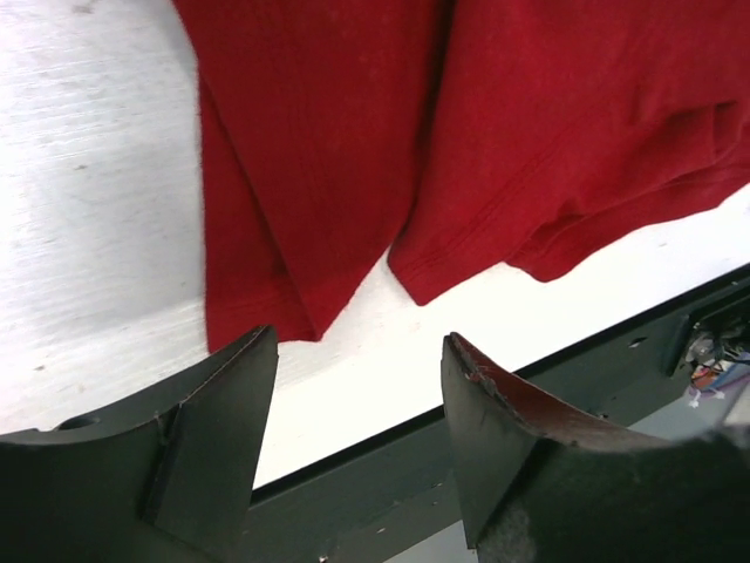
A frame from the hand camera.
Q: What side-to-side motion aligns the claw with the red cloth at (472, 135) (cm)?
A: right: 4.1
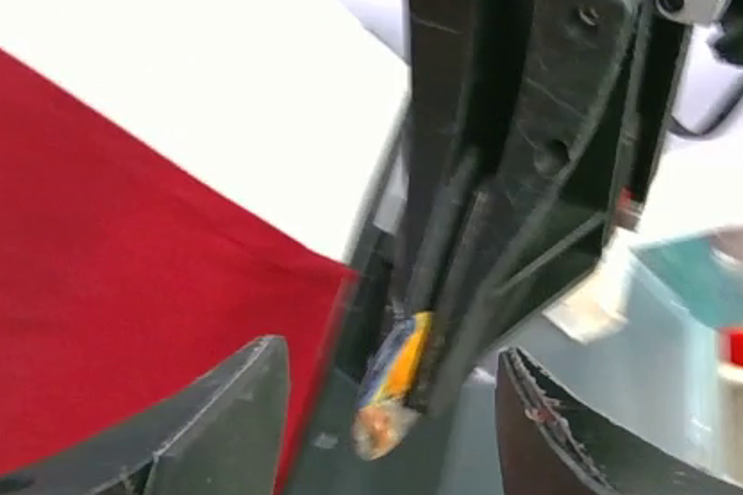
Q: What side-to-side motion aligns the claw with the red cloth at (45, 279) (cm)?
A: left: 21.7
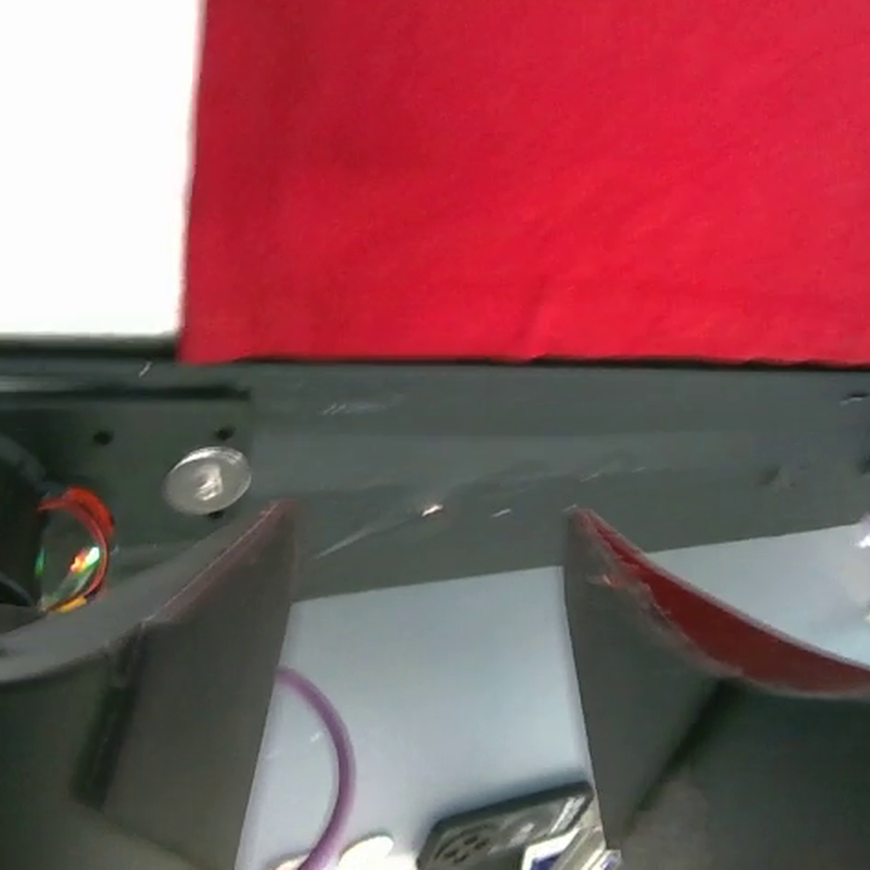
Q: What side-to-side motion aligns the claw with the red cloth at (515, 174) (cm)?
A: right: 2.4
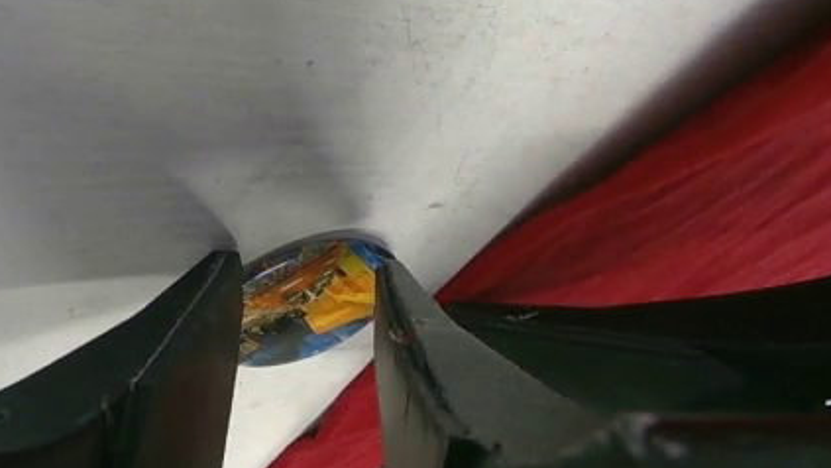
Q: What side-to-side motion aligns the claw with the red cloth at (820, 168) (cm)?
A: right: 15.3
